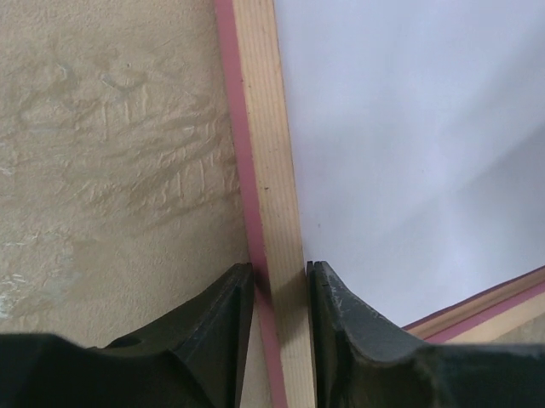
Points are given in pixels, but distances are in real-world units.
Point (400, 73) lies at a distance from point (295, 295) of about 115 mm.
Point (263, 118) lies at a distance from point (14, 61) of about 76 mm.
Point (462, 30) lies at a distance from point (301, 249) of about 146 mm.
Of point (295, 295) and point (400, 73), the camera is closer to point (295, 295).
